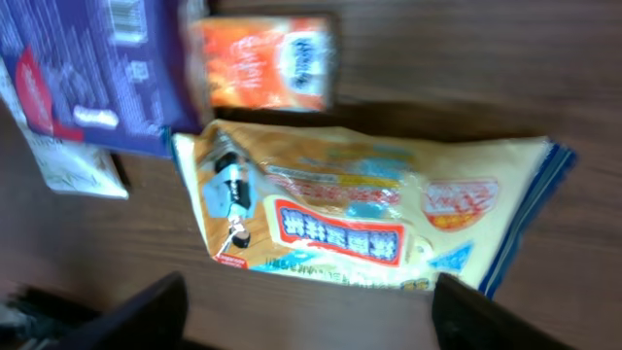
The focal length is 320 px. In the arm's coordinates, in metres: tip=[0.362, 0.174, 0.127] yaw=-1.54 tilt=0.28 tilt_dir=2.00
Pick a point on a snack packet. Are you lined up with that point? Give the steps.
Snack packet: at (331, 204)
Going straight down, the gripper lands at: (356, 138)
Error right in the picture ≈ -0.010 m
Error up in the picture ≈ -0.037 m
Picture right, in the arm's axes = (cos(yaw), sin(yaw)) = (cos(-1.54), sin(-1.54)) = (0.031, -1.000)
Picture up, in the arm's axes = (-sin(yaw), cos(yaw)) = (1.000, 0.031)
Move = error right × picture right + error up × picture up = -0.010 × (0.031, -1.000) + (-0.037) × (1.000, 0.031) = (-0.037, 0.009) m
Target = tip + move = (0.362, 0.174) + (-0.037, 0.009) = (0.325, 0.183) m
Distance to move = √((-0.037)² + 0.009²) = 0.038 m
Lined up (within 0.02 m)? 0.038 ≥ 0.02, so no
